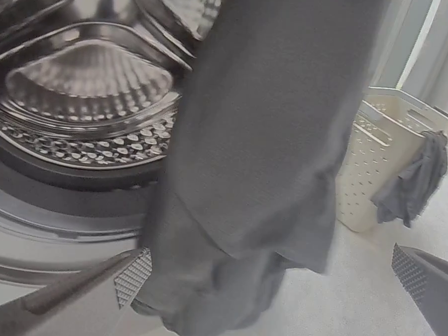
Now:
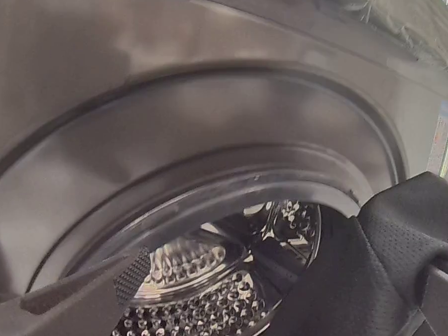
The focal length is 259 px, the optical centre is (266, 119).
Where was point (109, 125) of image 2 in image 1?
out of view
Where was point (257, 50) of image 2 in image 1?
out of view
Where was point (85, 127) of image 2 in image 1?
out of view
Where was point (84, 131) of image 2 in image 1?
out of view
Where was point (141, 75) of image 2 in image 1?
out of view
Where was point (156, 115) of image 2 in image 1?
out of view
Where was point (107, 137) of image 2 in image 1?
out of view
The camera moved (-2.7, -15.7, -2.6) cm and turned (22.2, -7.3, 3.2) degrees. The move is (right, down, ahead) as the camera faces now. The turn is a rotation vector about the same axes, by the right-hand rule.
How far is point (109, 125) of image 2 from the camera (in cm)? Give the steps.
Match in image 1: out of view, so can't triangulate
Estimated depth ~ 11.5 cm
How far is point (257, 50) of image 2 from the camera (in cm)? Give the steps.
Match in image 1: out of view, so can't triangulate
Estimated depth ~ 14.7 cm
